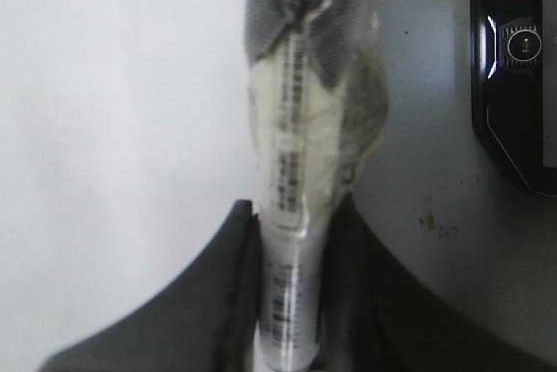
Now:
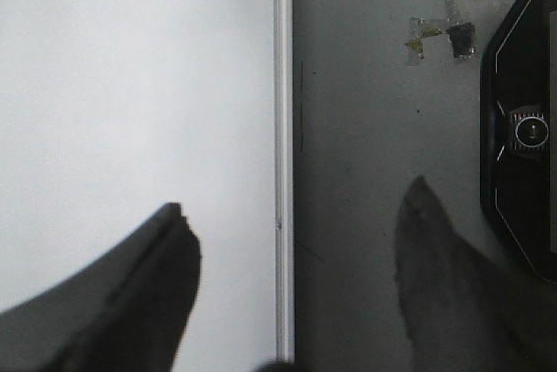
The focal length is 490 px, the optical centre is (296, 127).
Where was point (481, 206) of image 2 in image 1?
[472, 125]
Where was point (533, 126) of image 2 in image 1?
[525, 39]
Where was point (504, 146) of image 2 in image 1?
[495, 63]
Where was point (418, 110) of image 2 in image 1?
[406, 32]
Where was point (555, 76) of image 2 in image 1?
out of view
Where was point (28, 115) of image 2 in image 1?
out of view
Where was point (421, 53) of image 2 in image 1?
out of view
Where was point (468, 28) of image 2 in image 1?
out of view
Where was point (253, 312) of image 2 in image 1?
hidden
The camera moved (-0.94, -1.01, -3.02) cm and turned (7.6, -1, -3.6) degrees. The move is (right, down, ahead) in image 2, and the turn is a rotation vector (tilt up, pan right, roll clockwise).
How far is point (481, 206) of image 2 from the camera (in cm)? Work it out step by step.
In image 1: (472, 125)
Lens distortion: small
Corrected for the turn = (472, 125) rotated by (-7.6, 1, 3.6) degrees = (481, 202)
Disparity in y = 202 - 206 = -4 px, too small to triangulate
Depth: about 96.9 cm
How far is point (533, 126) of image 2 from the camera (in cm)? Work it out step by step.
In image 1: (525, 39)
Lens distortion: small
Corrected for the turn = (525, 39) rotated by (-7.6, 1, 3.6) degrees = (535, 119)
Disparity in y = 119 - 126 = -7 px, too small to triangulate
Depth: about 82.4 cm
